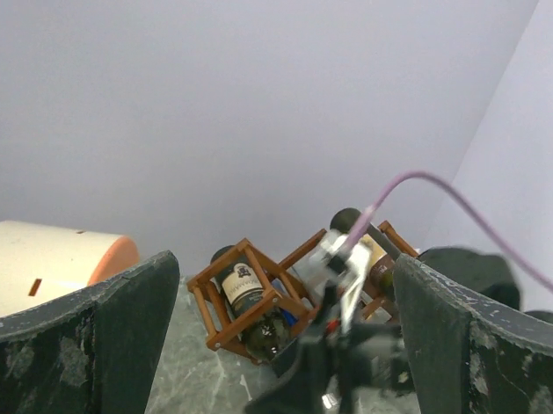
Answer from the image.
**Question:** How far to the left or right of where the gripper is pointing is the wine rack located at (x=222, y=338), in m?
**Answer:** left 0.11

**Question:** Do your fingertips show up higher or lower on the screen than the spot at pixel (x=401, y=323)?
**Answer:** higher

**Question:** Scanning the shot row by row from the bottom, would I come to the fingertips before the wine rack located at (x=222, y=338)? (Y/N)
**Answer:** N

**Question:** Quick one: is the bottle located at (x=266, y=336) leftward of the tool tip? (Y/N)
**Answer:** Y

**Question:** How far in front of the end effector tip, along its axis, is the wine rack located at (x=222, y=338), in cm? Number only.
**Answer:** 12

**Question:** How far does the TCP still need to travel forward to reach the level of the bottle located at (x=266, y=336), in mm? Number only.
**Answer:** 130

